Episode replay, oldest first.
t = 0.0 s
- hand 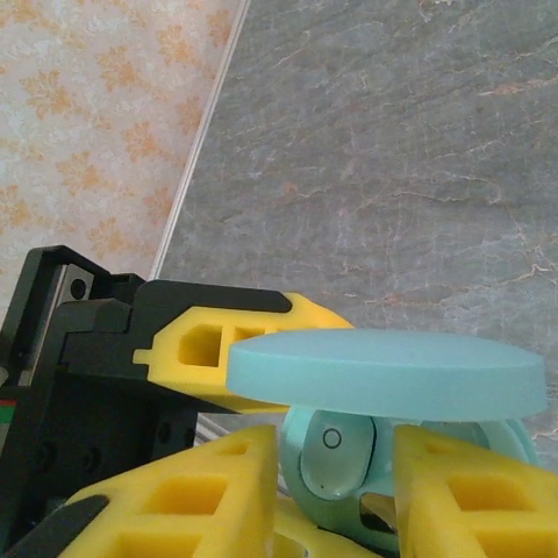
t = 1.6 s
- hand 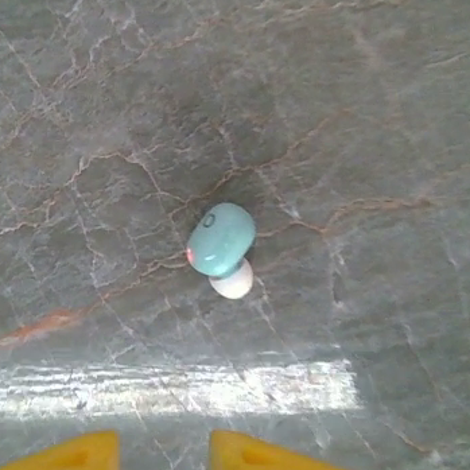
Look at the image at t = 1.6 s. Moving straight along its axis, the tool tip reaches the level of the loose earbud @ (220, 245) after 62 millimetres.
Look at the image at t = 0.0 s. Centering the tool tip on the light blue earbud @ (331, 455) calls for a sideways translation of 1 millimetre to the left.
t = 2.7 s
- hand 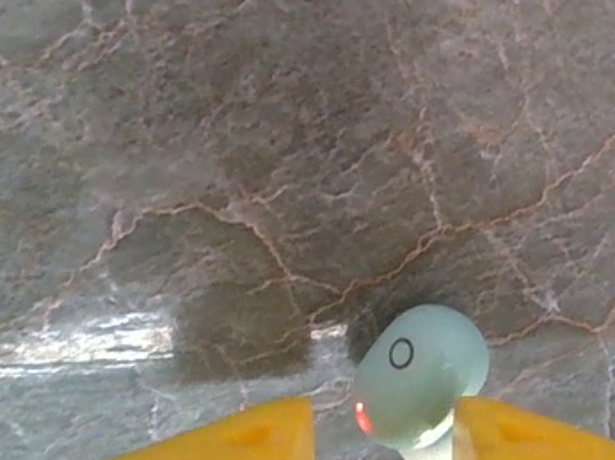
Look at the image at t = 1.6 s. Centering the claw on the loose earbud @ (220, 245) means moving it 15 millimetres to the right and 12 millimetres up.
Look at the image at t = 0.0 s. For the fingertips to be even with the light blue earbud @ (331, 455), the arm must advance 7 millimetres.
